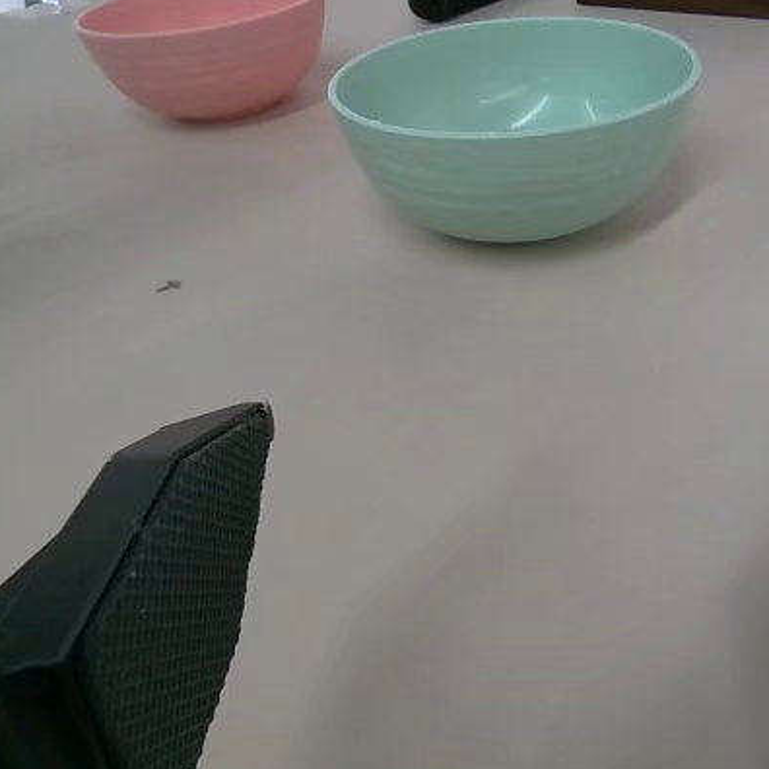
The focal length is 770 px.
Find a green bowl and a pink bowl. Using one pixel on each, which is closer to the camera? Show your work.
Green bowl: pixel (434, 107), depth: about 31.1 cm
Pink bowl: pixel (206, 49), depth: about 35.3 cm
Compare the depths: 31.1 < 35.3
Closer: green bowl
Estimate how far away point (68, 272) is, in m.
0.295
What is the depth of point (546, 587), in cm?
15.7
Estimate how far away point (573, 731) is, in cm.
12.7
